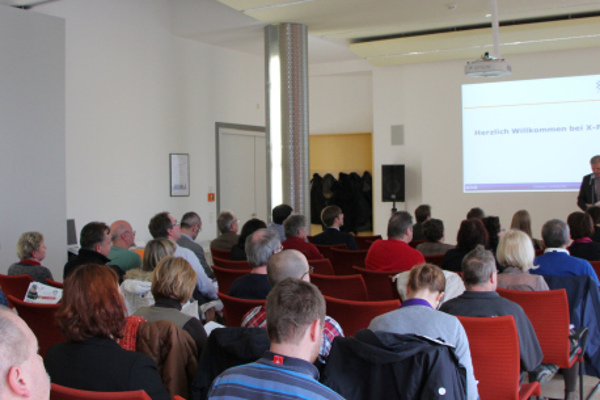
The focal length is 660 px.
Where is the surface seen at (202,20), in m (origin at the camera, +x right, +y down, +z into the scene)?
(-1.31, -2.41, 8.83)

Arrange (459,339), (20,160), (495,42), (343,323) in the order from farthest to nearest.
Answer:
(495,42) > (20,160) > (343,323) > (459,339)

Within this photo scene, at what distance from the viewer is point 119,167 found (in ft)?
26.4

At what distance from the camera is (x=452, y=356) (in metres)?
2.17

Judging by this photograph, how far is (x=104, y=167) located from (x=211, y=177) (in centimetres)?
210

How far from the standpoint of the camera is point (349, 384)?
225 centimetres

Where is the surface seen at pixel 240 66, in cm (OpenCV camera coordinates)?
(-94, -210, 1034)

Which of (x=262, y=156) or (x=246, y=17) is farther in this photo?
(x=262, y=156)

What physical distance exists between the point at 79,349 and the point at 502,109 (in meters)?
8.67

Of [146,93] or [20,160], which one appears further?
[146,93]

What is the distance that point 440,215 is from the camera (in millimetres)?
10330

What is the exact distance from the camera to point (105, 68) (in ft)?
25.9

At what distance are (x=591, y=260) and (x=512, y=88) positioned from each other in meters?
5.41

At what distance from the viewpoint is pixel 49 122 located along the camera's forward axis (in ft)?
21.4

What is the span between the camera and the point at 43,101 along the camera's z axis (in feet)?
21.2

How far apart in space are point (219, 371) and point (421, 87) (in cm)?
863

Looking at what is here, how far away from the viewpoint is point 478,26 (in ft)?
28.9

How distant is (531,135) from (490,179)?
0.85 m

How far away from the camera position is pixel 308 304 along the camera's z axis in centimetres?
184

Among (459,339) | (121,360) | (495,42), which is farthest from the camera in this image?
(495,42)

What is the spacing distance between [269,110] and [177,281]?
18.9ft

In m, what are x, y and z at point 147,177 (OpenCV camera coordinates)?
(-1.95, -0.29, 8.47)

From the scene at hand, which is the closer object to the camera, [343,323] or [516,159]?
[343,323]
